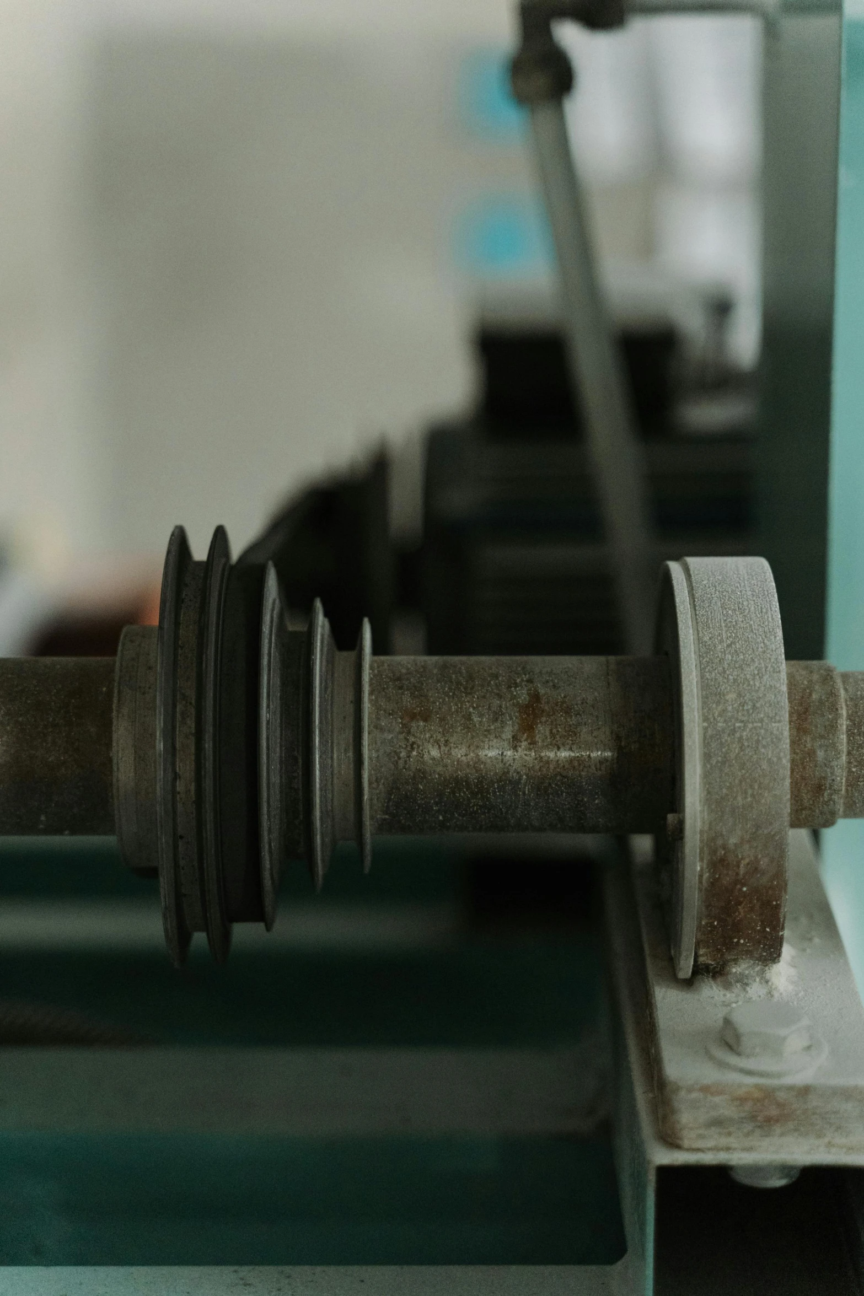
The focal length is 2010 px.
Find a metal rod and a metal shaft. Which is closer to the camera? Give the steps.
Metal rod: at (597, 381), depth ~ 75.2 cm
Metal shaft: at (520, 743), depth ~ 51.9 cm
Compare the depths: 51.9 < 75.2
Closer: metal shaft
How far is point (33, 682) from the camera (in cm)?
53.0
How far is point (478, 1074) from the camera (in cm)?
58.9
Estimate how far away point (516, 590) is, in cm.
89.3
